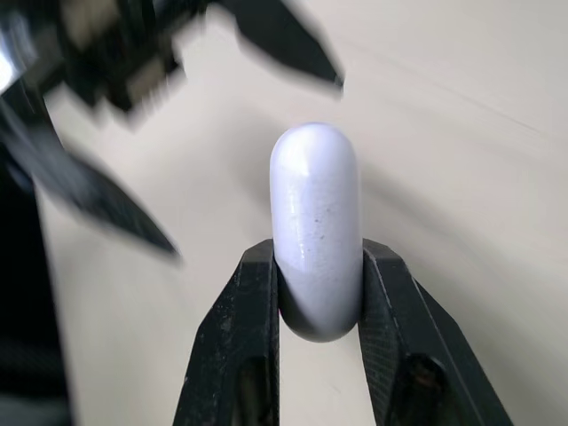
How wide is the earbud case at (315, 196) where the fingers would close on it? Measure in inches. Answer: Approx. 0.8 in
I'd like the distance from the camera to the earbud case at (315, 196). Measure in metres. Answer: Approx. 0.074 m
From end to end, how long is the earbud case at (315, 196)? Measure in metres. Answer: Approx. 0.050 m
